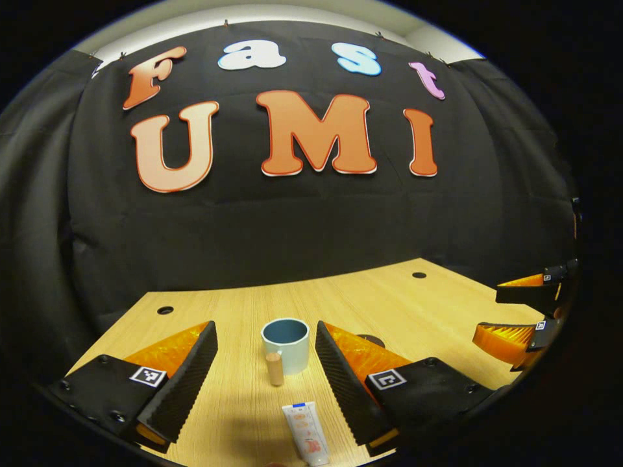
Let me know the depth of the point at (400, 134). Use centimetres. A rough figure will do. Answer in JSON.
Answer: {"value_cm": 77}
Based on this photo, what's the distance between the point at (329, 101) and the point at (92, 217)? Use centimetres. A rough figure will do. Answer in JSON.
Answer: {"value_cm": 109}
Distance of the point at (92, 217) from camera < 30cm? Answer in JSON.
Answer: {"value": false}
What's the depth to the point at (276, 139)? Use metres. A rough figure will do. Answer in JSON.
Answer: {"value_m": 0.66}
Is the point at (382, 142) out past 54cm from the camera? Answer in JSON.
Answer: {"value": true}
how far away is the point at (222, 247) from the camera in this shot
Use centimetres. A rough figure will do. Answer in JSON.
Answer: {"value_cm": 71}
